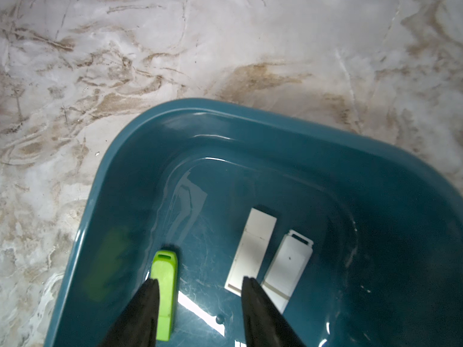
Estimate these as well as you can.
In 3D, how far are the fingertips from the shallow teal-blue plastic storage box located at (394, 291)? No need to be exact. ~10cm
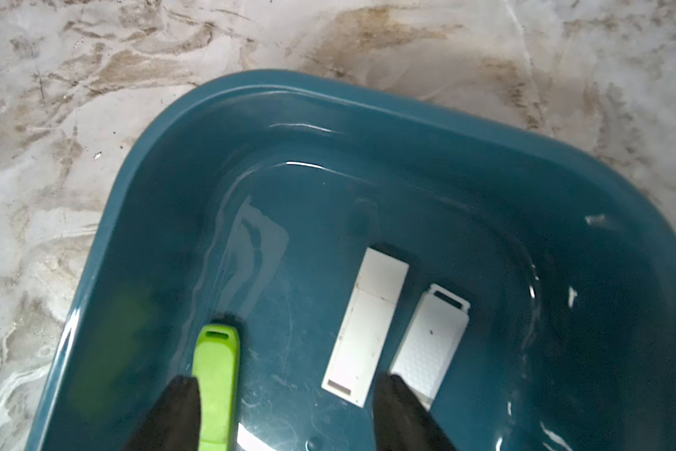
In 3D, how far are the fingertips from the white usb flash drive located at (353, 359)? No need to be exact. ~7cm
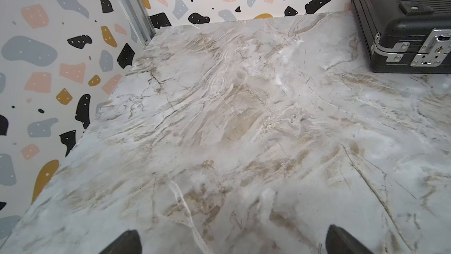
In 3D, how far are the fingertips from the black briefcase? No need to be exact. ~30cm
